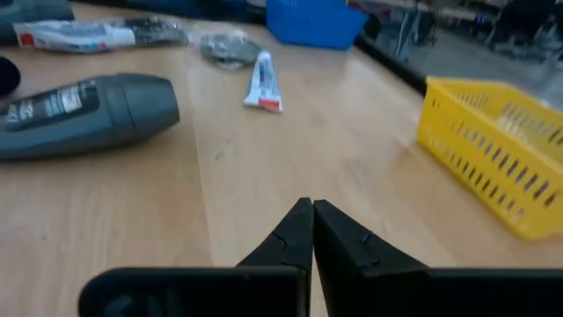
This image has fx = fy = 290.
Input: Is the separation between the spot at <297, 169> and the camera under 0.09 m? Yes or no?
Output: No
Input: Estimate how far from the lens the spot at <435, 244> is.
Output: 0.177 m
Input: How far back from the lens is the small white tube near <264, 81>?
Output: 0.297 m
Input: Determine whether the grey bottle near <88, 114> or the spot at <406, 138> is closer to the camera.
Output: The grey bottle near <88, 114>
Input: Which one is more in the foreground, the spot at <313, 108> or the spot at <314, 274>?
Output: The spot at <314, 274>
